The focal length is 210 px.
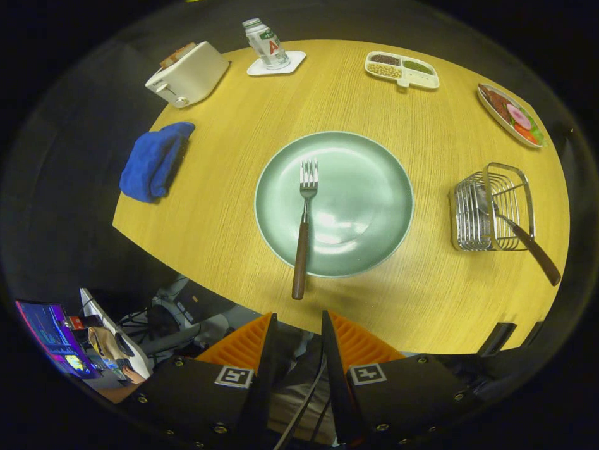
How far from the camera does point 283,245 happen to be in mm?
272

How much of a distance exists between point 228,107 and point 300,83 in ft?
0.549

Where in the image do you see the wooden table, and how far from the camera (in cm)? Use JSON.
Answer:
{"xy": [265, 125], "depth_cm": 33.5}

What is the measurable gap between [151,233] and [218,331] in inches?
44.88

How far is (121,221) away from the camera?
0.429m

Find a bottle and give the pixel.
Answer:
(266,42)

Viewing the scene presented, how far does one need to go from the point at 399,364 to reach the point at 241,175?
345 millimetres

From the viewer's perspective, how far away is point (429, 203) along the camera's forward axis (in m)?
0.244

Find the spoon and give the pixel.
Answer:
(519, 231)

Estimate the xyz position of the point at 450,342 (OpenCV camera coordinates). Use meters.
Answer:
(0.225, 0.193, 0.194)

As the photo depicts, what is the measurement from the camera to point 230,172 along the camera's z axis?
1.106ft

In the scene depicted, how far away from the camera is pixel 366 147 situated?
263 millimetres

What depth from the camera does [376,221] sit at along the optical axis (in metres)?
0.256

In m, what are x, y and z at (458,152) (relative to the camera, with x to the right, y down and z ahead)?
(0.250, -0.134, 0.235)

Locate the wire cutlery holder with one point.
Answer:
(493,211)

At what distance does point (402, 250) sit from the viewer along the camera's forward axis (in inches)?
9.60

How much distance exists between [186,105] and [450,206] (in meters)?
0.620

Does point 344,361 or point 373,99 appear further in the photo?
point 373,99

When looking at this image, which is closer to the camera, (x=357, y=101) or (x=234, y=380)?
(x=234, y=380)

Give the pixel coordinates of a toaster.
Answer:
[187,75]

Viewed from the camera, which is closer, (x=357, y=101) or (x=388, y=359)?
(x=388, y=359)

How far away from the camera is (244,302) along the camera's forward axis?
294mm

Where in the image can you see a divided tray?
[402,69]
